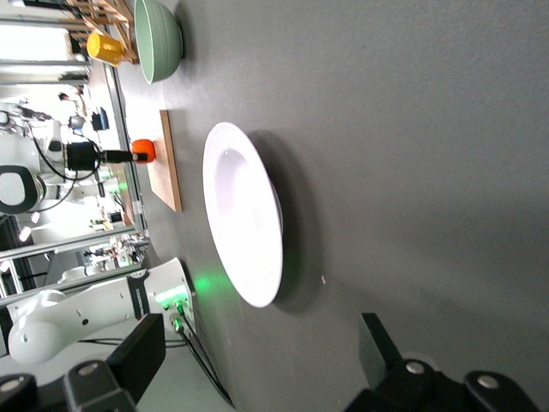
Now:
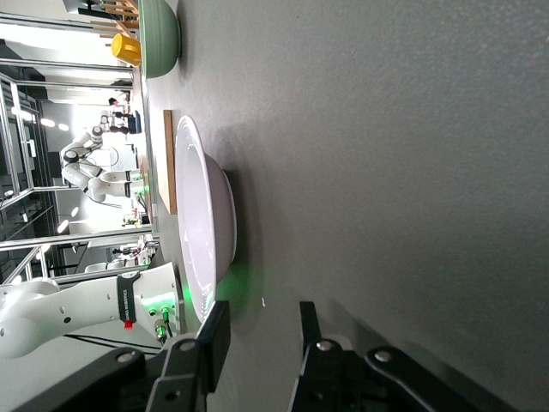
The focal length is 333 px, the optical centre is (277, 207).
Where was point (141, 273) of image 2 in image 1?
[150, 271]
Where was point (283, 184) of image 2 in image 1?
[348, 181]
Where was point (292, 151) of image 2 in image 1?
[359, 154]
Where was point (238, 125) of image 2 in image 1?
[282, 130]
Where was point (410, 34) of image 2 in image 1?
[486, 77]
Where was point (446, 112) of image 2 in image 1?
[520, 133]
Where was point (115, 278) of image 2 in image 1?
[124, 279]
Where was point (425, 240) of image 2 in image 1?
[502, 218]
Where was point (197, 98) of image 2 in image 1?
[215, 101]
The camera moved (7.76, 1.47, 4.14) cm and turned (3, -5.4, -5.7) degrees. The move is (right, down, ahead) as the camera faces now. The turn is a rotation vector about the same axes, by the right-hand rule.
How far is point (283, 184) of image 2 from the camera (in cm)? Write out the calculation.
Match in image 1: (348, 181)
Lens distortion: small
Corrected for the turn = (348, 181) rotated by (-3, 5.4, 5.7) degrees = (383, 207)
Disparity in x = 383 - 283 = 100 px
Pixels from centre = 383 - 277 = 106 px
Depth = (focal length * move right - pixels from centre * move ahead) / disparity = (333 * 7.76 - 106 * 4.14) / 100 = (2584.08 - 438.84) / 100 = 2145.24 / 100 = 21.5 cm
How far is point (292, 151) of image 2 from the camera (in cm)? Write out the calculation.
Match in image 1: (359, 154)
Lens distortion: small
Corrected for the turn = (359, 154) rotated by (-3, 5.4, 5.7) degrees = (397, 181)
Disparity in x = 397 - 292 = 105 px
Pixels from centre = 397 - 277 = 120 px
Depth = (focal length * move right - pixels from centre * move ahead) / disparity = (333 * 7.76 - 120 * 4.14) / 105 = (2584.08 - 496.8) / 105 = 2087.28 / 105 = 19.9 cm
